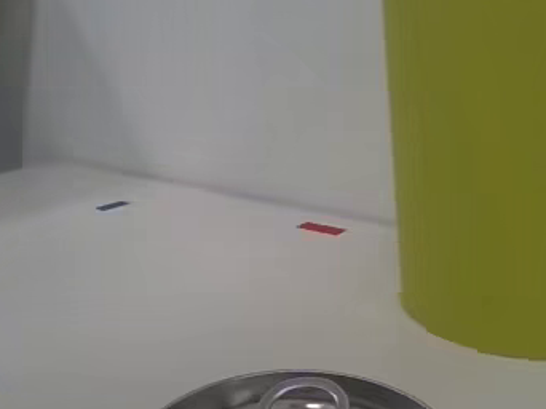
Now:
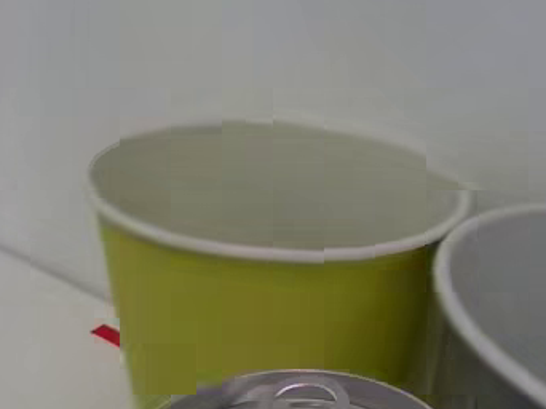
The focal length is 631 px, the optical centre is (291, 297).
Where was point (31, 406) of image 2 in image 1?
[254, 271]
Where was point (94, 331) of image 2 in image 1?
[301, 226]
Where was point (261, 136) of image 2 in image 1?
out of view
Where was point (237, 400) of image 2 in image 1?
moved
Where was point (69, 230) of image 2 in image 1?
[262, 145]
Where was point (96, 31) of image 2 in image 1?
out of view
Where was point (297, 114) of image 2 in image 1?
out of view
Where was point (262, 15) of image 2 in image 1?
out of view
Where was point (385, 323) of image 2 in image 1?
out of view
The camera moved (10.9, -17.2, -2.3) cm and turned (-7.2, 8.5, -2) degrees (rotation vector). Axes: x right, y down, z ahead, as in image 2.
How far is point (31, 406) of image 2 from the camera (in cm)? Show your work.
Match in image 1: (254, 271)
Lens distortion: small
Corrected for the turn = (254, 271) rotated by (7.2, -8.5, 2) degrees = (160, 186)
Shift in y = 186 - 406 = -220 px
Pixels from centre = 186 - 297 = -111 px
Depth = (focal length · move down - pixels from centre · move ahead) / shift = (631 · (-17.2) - (-111) · (-2.3)) / (-220) = (-10853.2 - 255.3) / (-220) = -11108.5 / (-220) = 50.5 cm
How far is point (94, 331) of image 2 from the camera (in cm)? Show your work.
Match in image 1: (301, 226)
Lens distortion: small
Corrected for the turn = (301, 226) rotated by (7.2, -8.5, 2) degrees = (210, 142)
Shift in y = 142 - 331 = -189 px
Pixels from centre = 142 - 297 = -155 px
Depth = (focal length · move down - pixels from centre · move ahead) / shift = (631 · (-17.2) - (-155) · (-2.3)) / (-189) = (-10853.2 - 356.5) / (-189) = -11209.7 / (-189) = 59.3 cm
